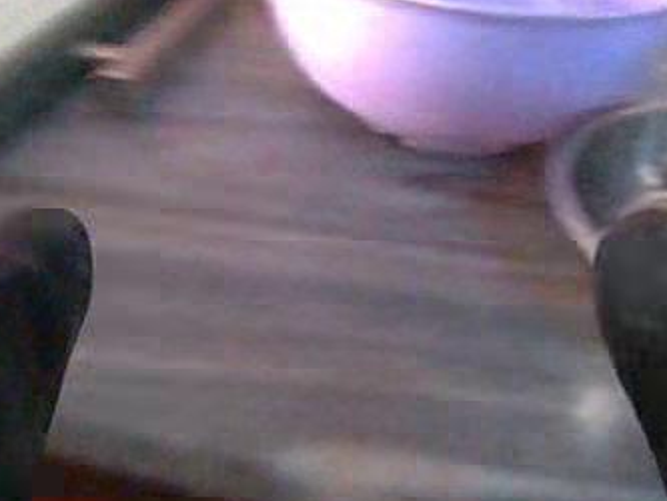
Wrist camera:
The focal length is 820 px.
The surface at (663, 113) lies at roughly 26 centimeters from the camera.
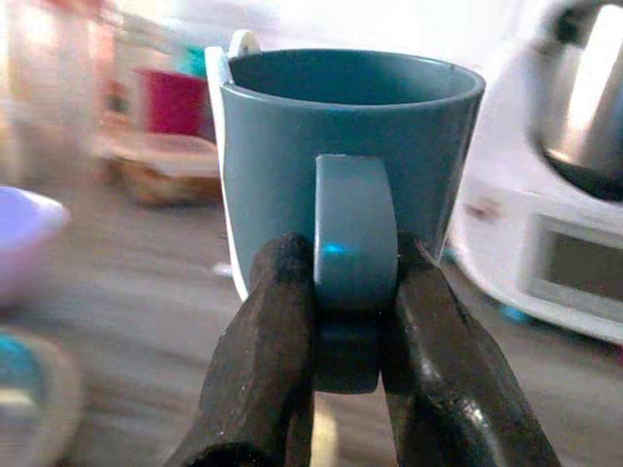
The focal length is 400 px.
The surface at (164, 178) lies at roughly 46 centimeters from the camera.
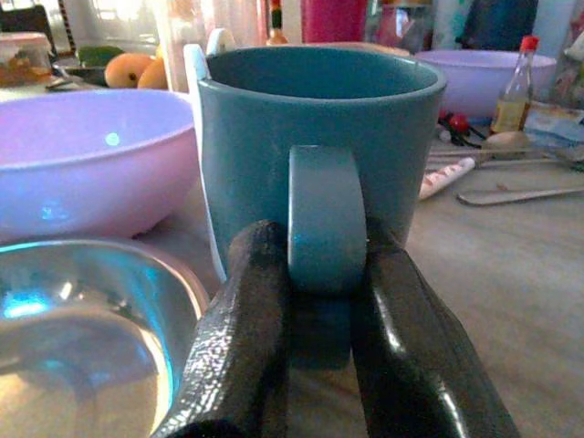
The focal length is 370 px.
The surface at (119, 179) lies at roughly 16 centimeters from the camera.
